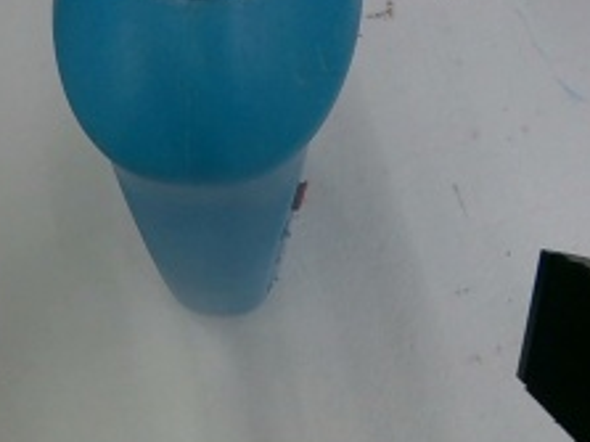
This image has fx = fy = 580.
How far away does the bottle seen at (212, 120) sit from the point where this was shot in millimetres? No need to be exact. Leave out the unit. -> 88
